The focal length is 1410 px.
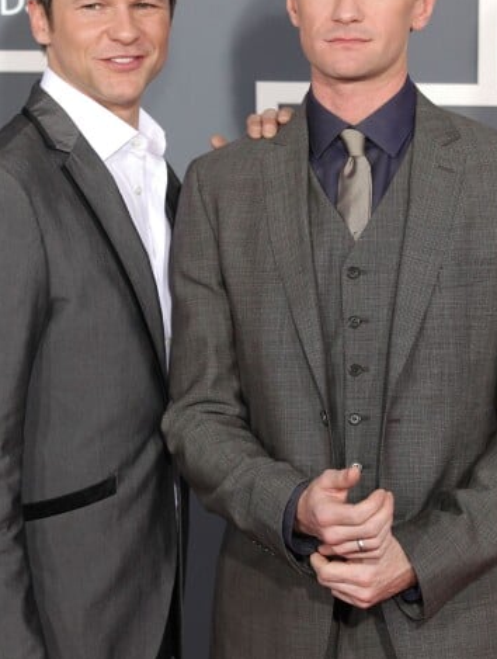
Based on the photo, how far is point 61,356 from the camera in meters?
1.93

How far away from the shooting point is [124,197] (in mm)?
2122

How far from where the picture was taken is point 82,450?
77.0 inches

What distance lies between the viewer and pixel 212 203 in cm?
197

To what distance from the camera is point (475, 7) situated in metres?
2.76

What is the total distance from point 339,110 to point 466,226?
250 millimetres

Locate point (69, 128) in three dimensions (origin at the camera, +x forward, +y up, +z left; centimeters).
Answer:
(205, 29, 26)

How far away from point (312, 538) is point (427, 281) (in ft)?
1.19

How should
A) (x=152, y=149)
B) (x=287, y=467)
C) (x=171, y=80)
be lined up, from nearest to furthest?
1. (x=287, y=467)
2. (x=152, y=149)
3. (x=171, y=80)

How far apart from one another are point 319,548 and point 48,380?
446 millimetres

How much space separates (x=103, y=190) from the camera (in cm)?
200

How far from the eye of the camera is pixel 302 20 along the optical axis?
1924mm

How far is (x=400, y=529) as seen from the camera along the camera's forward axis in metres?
1.83

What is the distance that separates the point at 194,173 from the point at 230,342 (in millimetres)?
254

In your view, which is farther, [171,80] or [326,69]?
[171,80]

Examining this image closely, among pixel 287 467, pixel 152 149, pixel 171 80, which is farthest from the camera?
pixel 171 80

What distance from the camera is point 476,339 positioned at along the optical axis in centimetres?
186

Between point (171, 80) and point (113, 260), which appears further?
point (171, 80)

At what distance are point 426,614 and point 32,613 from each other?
0.53 meters

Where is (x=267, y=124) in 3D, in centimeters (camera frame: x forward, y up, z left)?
(205, 30, -3)

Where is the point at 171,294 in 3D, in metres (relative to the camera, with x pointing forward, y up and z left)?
(2.02, 0.05, 0.11)

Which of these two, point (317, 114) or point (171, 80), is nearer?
point (317, 114)

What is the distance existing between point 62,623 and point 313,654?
37 cm
